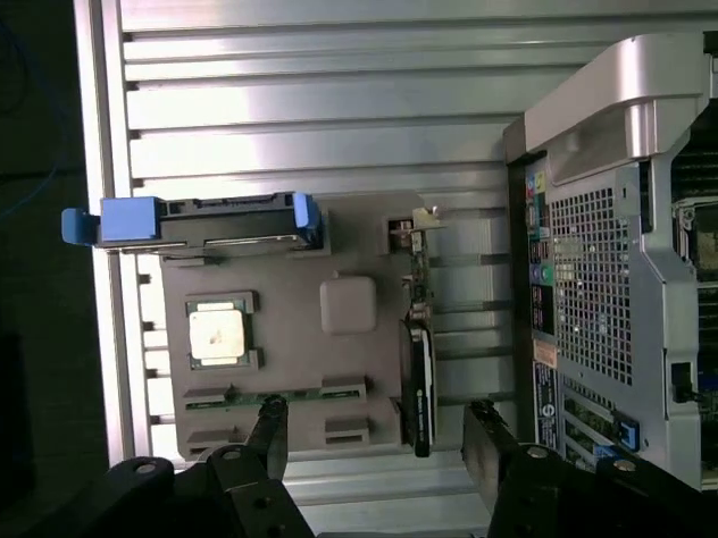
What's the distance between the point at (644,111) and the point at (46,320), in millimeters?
1426 mm.

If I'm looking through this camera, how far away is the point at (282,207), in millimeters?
220 mm.

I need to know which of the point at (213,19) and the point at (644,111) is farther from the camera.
The point at (213,19).

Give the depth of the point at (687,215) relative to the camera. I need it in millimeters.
364 mm.

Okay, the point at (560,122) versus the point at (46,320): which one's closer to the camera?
The point at (560,122).

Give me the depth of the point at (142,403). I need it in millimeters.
373 mm.

